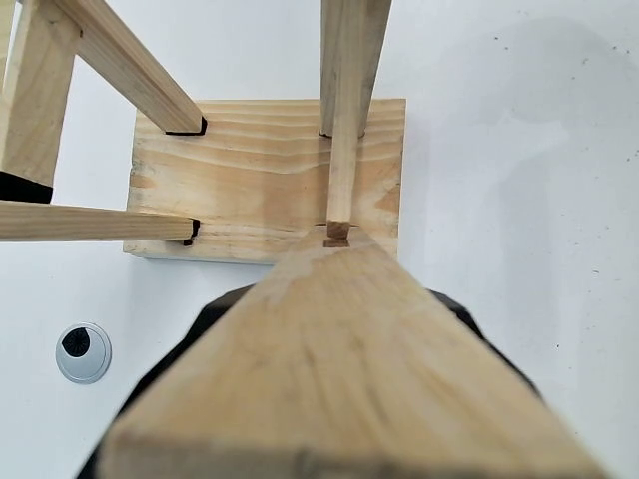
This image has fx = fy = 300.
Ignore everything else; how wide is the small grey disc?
Approximately 4.9 centimeters
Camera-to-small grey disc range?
Approximately 25.7 centimeters
